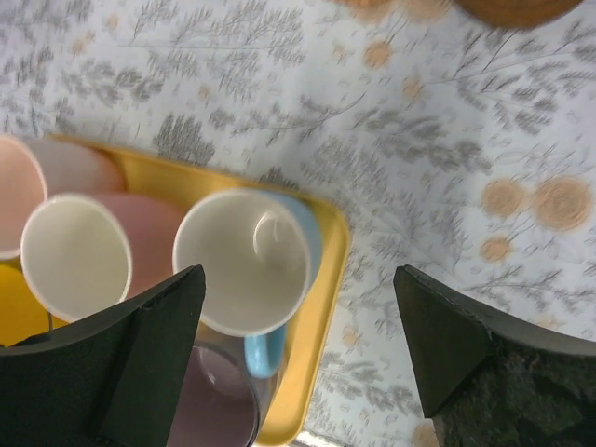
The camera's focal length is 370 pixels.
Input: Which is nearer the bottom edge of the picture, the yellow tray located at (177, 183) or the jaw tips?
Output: the jaw tips
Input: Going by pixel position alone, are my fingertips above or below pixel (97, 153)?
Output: below
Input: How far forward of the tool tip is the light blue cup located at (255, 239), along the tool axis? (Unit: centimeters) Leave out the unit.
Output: 10.3
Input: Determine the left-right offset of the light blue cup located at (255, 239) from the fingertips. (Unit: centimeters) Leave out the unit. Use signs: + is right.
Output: -3.7
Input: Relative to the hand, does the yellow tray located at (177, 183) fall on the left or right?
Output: left
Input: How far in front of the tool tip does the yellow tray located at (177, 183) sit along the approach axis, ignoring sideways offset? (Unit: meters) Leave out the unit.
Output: 0.150
